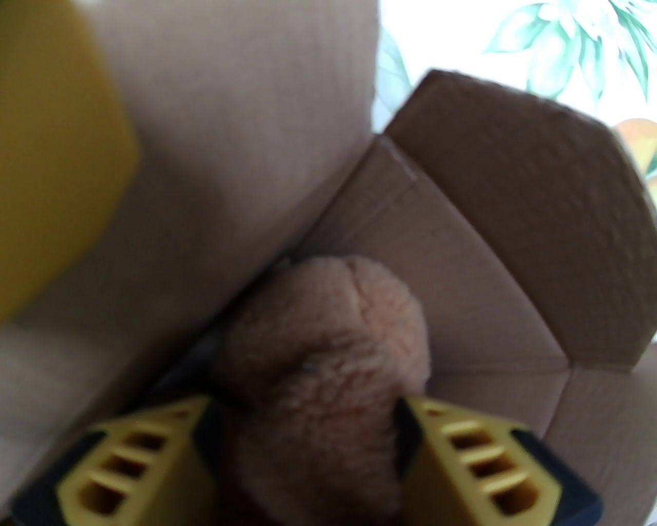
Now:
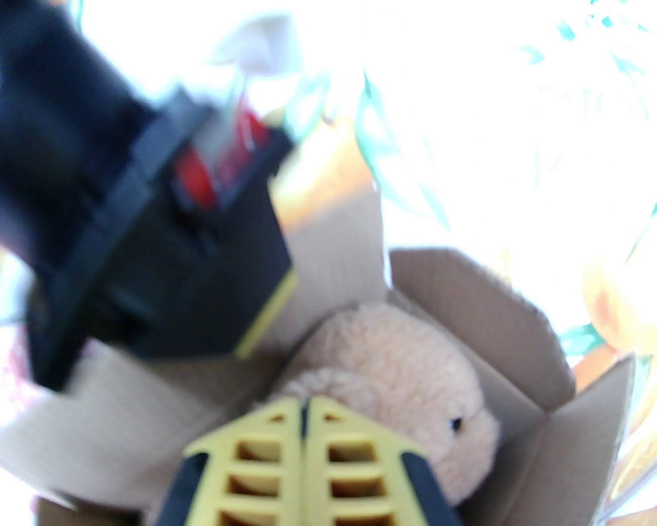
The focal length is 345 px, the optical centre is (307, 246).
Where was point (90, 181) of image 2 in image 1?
moved
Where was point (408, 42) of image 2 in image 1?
out of view
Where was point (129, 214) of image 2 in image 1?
moved
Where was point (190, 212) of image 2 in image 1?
moved
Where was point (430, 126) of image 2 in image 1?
[405, 46]
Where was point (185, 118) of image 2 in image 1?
moved
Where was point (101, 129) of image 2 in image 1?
moved
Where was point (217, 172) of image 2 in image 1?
moved
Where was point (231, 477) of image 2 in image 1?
on the gripper
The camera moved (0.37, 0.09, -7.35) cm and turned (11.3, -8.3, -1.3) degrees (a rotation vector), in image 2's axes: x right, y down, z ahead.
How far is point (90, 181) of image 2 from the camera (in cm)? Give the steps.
Same point in image 1: it moved, so can't triangulate
Depth ~ 5.6 cm
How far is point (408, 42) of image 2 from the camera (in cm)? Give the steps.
Same point in image 1: out of view, so can't triangulate
Depth ~ 44.8 cm
